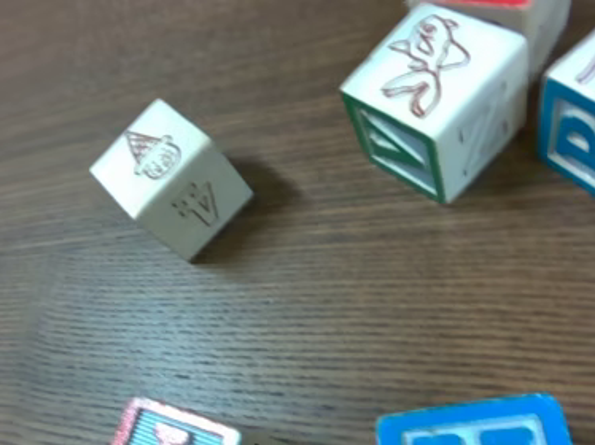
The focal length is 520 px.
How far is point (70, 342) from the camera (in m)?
0.17
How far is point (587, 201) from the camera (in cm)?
12.1
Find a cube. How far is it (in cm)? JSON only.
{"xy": [435, 89], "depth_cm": 11.4}
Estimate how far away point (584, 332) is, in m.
0.11
